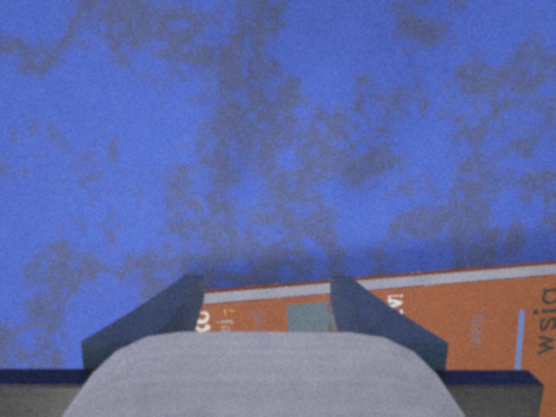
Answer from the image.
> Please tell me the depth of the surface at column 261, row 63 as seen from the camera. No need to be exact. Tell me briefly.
About 160 mm.
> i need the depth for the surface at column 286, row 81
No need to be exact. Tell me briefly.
Maybe 162 mm.
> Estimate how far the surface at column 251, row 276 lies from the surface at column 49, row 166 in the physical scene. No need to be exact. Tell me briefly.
Somewhere around 97 mm.
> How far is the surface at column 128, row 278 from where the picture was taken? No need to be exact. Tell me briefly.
About 177 mm from the camera.
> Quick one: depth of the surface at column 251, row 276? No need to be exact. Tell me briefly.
Roughly 180 mm.
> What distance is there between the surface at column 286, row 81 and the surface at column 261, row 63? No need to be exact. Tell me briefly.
About 12 mm, straight-line.
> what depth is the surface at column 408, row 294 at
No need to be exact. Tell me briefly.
Around 169 mm.
